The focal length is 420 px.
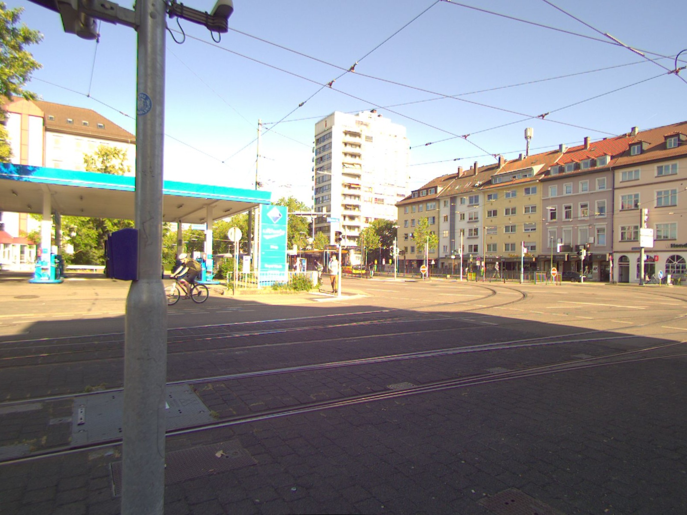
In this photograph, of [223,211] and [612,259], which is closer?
[223,211]

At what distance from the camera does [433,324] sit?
30.3 feet

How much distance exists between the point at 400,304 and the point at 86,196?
20031 millimetres

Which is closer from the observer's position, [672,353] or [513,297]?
[672,353]

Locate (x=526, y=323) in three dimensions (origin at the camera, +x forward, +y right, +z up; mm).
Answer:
(9846, 4195, -1457)

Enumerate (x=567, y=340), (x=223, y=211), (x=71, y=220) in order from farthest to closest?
(x=71, y=220) > (x=223, y=211) > (x=567, y=340)

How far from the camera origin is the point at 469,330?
863 cm

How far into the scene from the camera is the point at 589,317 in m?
11.2

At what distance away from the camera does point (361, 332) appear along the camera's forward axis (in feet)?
26.7

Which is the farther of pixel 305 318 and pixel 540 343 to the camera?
pixel 305 318

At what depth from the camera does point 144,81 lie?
60.3 inches

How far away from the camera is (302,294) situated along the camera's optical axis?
1792 centimetres

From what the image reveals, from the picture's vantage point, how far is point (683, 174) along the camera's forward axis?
49.5 metres

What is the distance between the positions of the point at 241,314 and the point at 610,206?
59.3 meters

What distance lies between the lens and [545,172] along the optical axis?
2500 inches

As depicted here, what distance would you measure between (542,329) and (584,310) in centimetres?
487

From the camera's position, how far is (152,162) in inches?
65.3

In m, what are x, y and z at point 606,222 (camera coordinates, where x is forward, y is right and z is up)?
(56.45, 34.40, 4.34)

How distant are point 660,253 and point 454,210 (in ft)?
109

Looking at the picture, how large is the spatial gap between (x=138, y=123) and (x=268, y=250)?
18367 mm

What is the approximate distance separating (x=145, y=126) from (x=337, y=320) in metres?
8.19

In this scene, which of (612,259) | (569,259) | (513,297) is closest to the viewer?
(513,297)

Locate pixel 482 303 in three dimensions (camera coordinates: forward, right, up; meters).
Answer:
(14.64, 4.76, -1.53)
